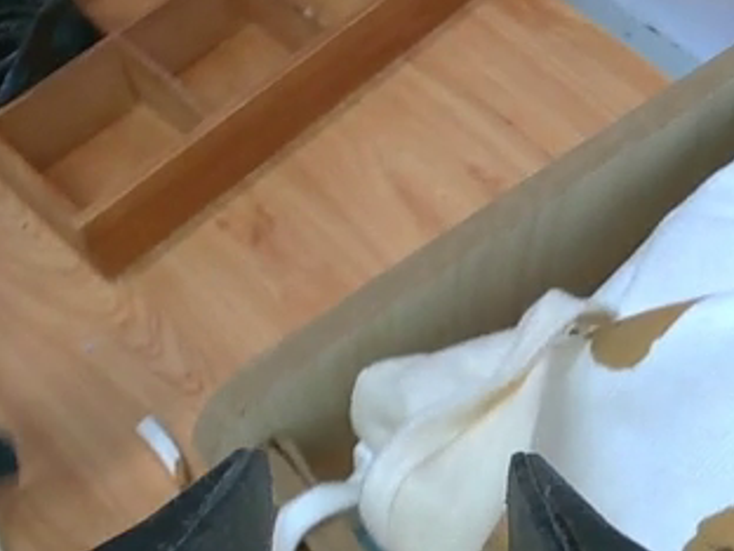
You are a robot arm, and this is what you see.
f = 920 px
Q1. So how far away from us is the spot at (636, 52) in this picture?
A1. In this image, the depth of the spot at (636, 52) is roughly 544 mm.

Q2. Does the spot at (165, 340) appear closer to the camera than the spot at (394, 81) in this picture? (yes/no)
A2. yes

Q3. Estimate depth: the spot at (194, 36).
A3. The spot at (194, 36) is at a depth of 543 mm.

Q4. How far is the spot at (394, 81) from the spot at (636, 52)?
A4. The real-world distance between the spot at (394, 81) and the spot at (636, 52) is approximately 145 mm.

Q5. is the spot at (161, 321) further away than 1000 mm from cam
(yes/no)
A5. no

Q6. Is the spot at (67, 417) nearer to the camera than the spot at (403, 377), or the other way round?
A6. Between the spot at (67, 417) and the spot at (403, 377), the nearer to the camera turns out to be the spot at (403, 377).

